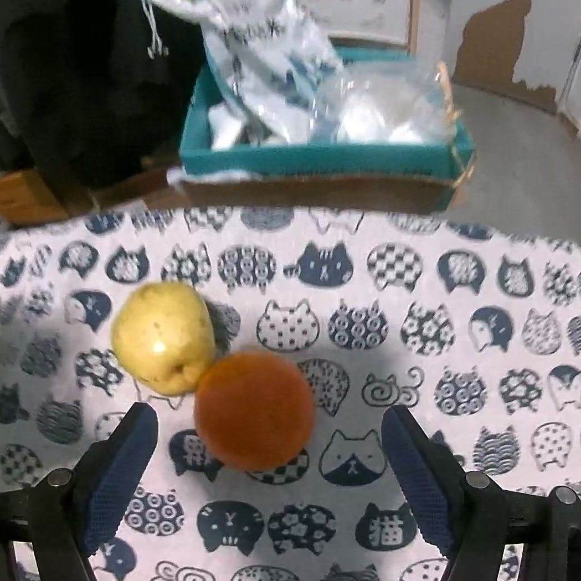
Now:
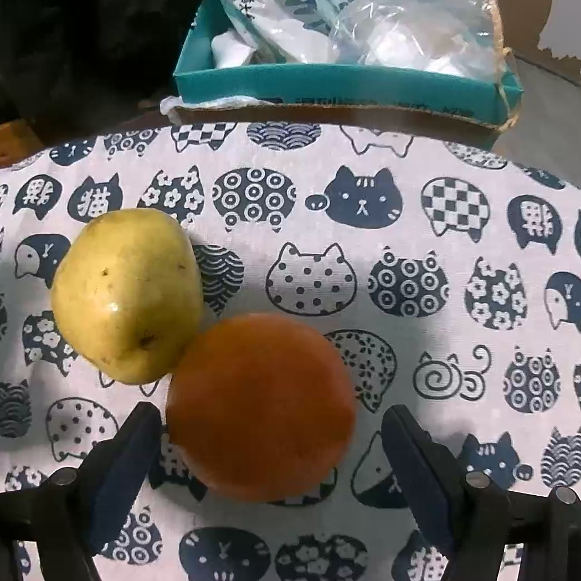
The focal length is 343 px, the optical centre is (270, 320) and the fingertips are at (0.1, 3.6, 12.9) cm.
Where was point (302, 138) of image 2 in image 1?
[280, 220]
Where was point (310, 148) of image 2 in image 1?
[286, 229]
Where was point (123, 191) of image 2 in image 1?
[150, 261]
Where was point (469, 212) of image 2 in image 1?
[405, 269]
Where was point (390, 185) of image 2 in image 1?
[344, 254]
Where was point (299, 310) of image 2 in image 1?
[280, 348]
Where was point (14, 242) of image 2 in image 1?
[63, 295]
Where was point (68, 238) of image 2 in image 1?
[108, 295]
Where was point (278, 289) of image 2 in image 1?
[265, 334]
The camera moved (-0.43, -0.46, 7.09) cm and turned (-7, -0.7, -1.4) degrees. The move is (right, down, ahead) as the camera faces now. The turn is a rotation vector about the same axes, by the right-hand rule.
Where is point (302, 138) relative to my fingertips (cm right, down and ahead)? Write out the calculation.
Same point in image 1: (280, 220)
Lens distortion: too large to triangulate
Estimated depth ~ 16.4 cm
Right of the camera ~ 1.7 cm
Down from the camera ~ -9.8 cm
Offset = (right, down, depth) - fingertips = (1.7, -9.8, 16.4) - (0.1, 3.6, 12.9) = (1.6, -13.4, 3.5) cm
Between the fingers? no
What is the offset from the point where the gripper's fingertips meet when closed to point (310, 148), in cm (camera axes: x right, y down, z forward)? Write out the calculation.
Same point in image 1: (286, 229)
Lens distortion: too large to triangulate
Estimated depth ~ 16.3 cm
Right of the camera ~ 2.1 cm
Down from the camera ~ -9.1 cm
Offset = (right, down, depth) - fingertips = (2.1, -9.1, 16.3) - (0.1, 3.6, 12.9) = (2.0, -12.7, 3.4) cm
Between the fingers? no
